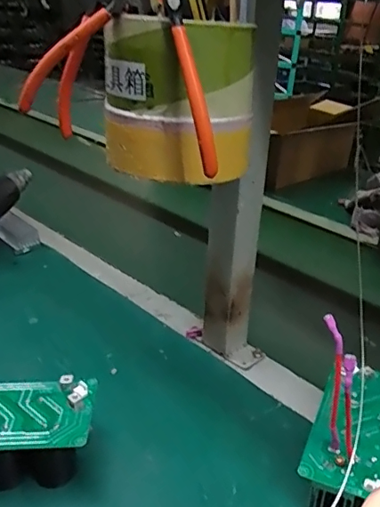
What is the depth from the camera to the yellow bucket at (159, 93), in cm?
41.0
